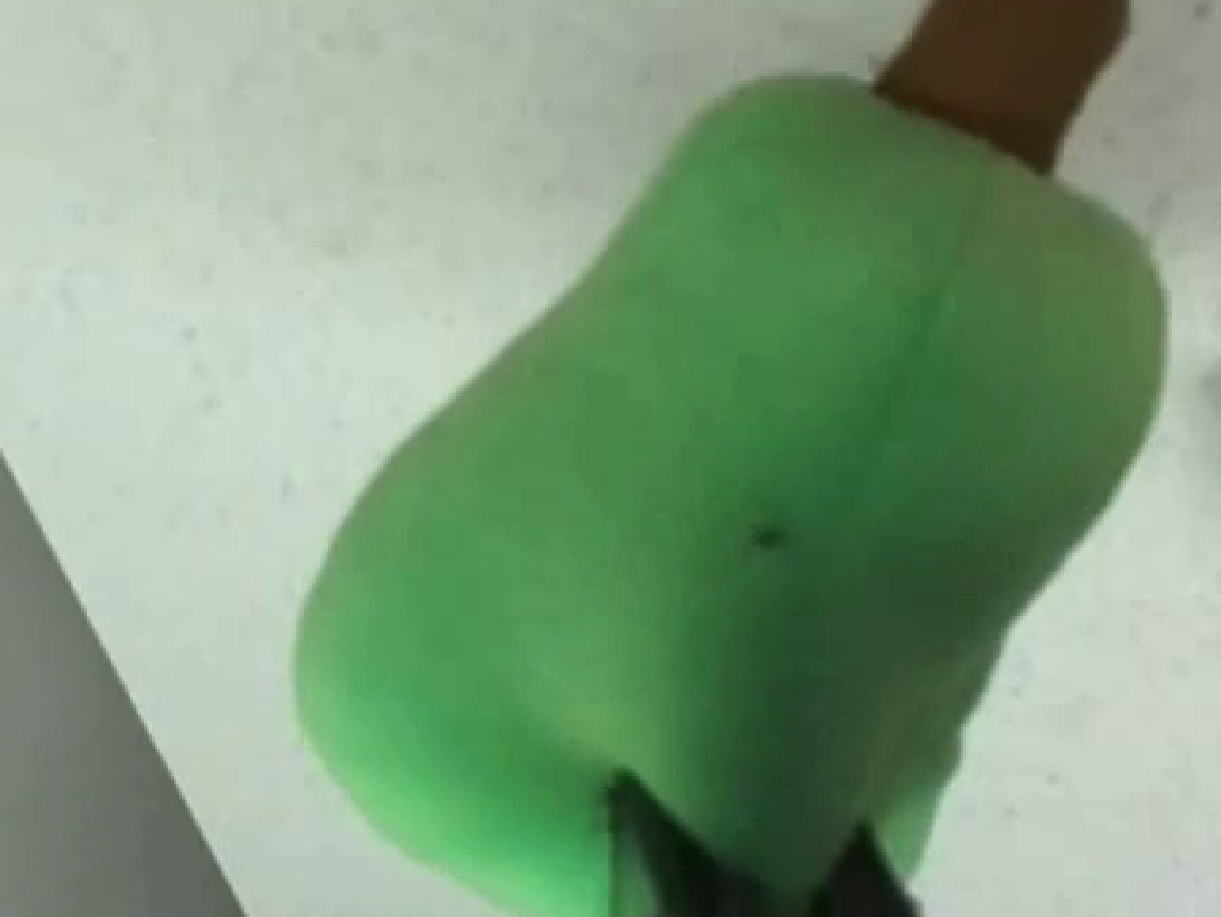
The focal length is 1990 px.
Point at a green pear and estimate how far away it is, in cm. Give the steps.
Position in the image: (755, 449)
Opposite edges: (453, 881), (1077, 194)
Apparent span = sqrt((1077 - 453)**2 + (881 - 194)**2) = 928 px
Physical span ~ 7.4 cm
Distance = focal length * physical span / apparent span = 1990 * 7.4 / 928 = 15.9 cm
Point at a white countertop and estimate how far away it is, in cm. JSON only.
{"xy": [131, 207], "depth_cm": 32.4}
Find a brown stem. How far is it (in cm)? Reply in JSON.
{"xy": [1013, 39], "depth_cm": 16.0}
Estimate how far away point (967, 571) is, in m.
0.15
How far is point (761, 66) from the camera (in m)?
0.26
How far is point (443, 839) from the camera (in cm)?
17.0
